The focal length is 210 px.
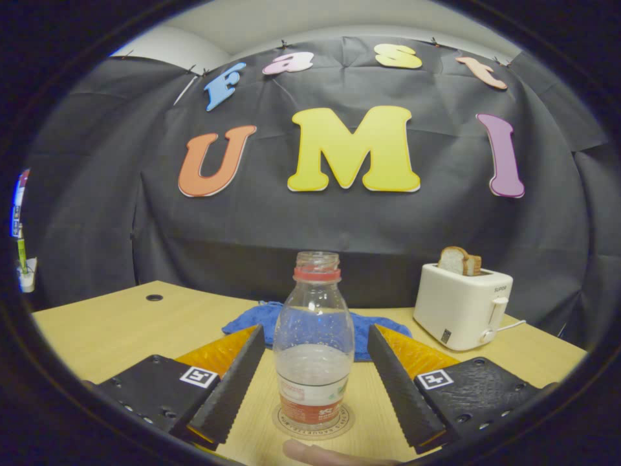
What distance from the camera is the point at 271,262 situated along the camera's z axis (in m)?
0.580

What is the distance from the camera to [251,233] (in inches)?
23.34

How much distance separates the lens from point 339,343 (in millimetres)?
124

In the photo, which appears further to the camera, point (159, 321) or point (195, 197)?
point (195, 197)

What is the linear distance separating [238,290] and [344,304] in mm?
565

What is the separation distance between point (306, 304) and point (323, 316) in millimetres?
15

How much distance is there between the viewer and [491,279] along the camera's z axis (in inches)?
10.12

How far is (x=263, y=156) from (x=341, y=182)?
272 mm

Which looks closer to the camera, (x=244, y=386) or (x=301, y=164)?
(x=244, y=386)

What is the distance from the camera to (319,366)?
0.117 m

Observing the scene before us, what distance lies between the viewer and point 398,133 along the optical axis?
475 mm

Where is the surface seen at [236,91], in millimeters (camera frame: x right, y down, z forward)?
(-345, -727, 685)

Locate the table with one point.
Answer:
(111, 327)

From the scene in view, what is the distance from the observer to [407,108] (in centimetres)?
46.9

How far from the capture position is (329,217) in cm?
53.1

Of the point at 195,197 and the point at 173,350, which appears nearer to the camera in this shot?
the point at 173,350

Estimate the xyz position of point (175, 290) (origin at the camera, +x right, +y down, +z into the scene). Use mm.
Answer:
(-496, 232, 616)

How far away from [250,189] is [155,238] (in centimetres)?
56.7
